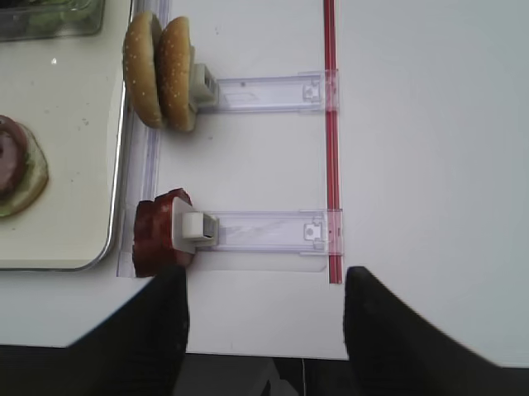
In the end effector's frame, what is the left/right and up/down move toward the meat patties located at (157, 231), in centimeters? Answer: 7.8 centimeters left and 6.4 centimeters down.
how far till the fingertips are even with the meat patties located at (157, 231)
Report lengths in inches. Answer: Around 6.3 inches.
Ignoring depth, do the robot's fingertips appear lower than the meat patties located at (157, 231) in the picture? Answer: Yes.
